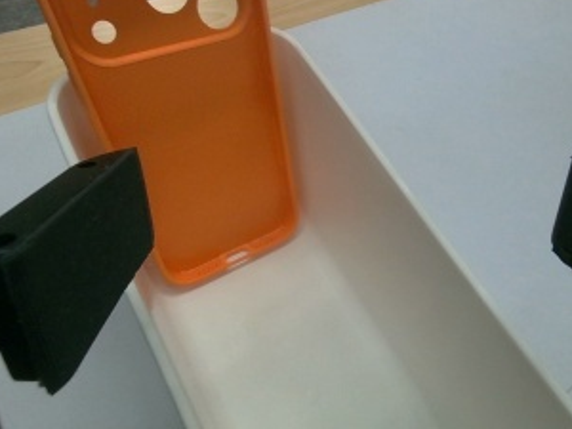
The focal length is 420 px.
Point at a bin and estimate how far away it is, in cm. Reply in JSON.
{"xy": [380, 208], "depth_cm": 16.2}
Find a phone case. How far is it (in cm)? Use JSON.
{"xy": [183, 151], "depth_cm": 17.6}
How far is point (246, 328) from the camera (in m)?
0.201
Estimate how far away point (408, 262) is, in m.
0.160
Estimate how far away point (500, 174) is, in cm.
28.1
